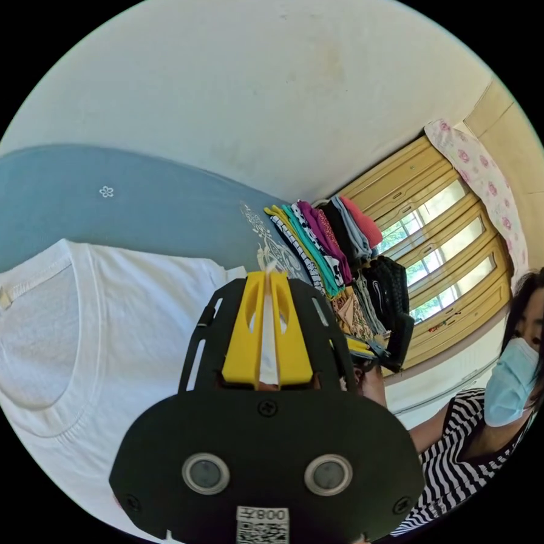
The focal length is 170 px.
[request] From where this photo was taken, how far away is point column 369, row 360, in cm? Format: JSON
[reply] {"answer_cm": 21}
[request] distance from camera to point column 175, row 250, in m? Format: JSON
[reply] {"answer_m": 0.22}
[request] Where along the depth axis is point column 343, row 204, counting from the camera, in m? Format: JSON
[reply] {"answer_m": 0.90}
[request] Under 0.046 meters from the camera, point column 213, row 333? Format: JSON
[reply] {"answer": false}
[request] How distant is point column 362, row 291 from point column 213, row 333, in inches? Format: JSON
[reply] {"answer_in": 39}
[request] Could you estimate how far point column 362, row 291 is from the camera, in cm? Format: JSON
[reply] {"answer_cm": 90}
